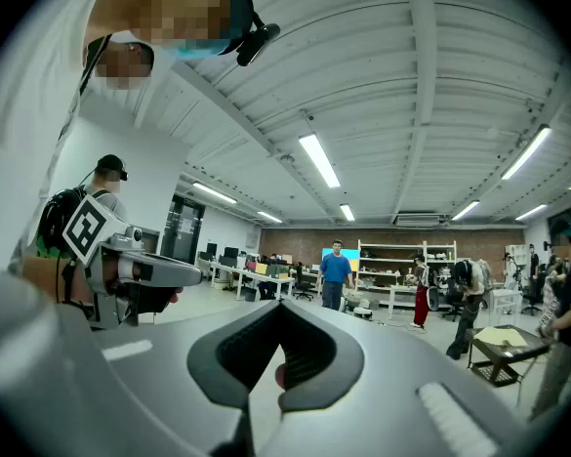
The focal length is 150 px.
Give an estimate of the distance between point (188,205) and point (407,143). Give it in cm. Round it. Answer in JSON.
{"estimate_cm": 612}
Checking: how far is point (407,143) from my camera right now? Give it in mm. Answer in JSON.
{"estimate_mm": 1596}
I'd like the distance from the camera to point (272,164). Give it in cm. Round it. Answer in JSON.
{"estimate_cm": 273}
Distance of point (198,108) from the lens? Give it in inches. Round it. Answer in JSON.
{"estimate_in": 59}
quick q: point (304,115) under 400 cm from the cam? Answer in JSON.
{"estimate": true}
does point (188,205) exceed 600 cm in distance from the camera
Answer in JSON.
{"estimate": false}
